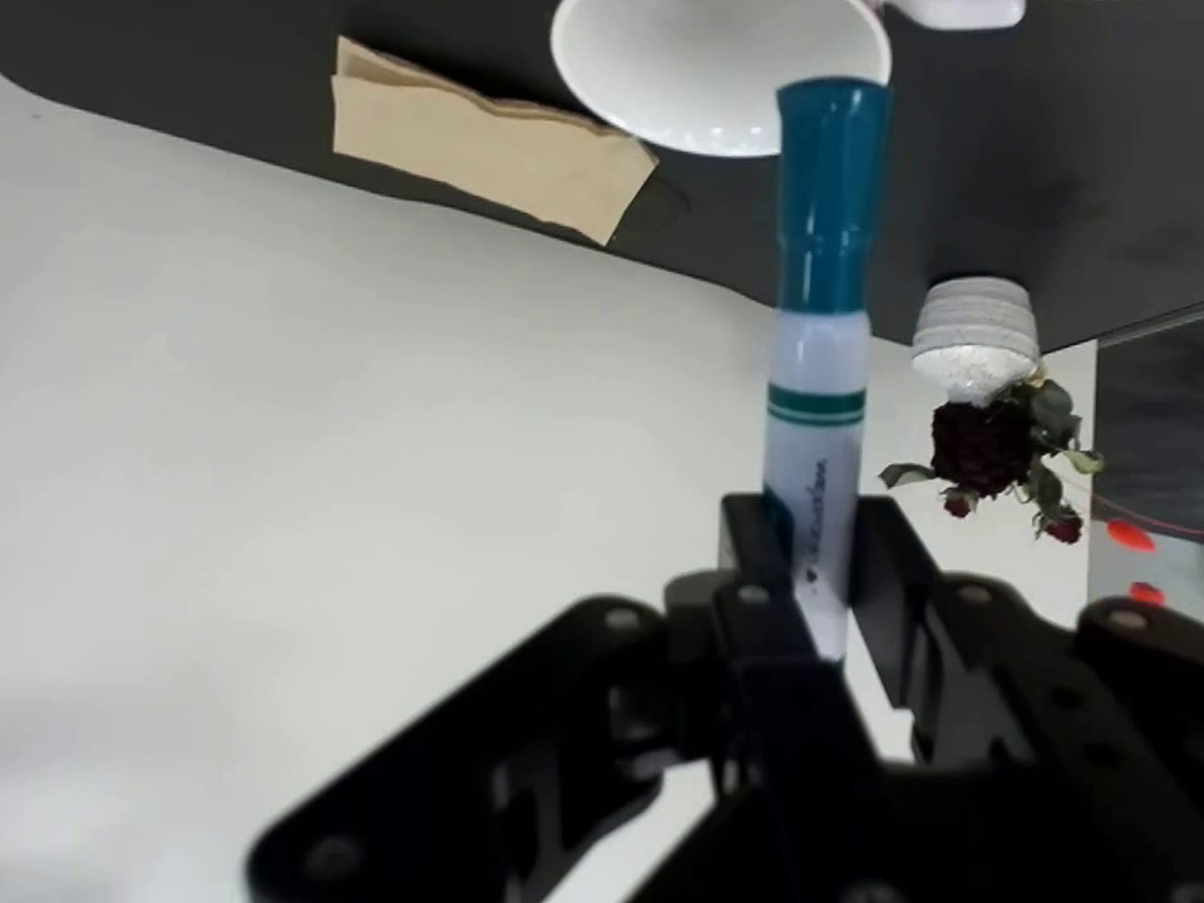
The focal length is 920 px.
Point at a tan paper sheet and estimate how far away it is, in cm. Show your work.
Location: (523, 154)
Edges: (333, 90), (635, 196)
Apparent size = √((635 - 333)² + (196 - 90)²) = 320 px
Actual size ≈ 16.6 cm
Distance = focal length × actual size / apparent size = 920 × 16.6 / 320 = 47.7 cm
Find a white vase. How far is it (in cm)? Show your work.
Location: (975, 346)
Edges: (975, 277), (975, 404)
Apparent size = 404 - 277 = 127 px
Actual size ≈ 8.0 cm
Distance = focal length × actual size / apparent size = 920 × 8.0 / 127 = 58.0 cm
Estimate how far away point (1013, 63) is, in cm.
37.7
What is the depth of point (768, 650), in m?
0.110
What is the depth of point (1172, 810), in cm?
7.9
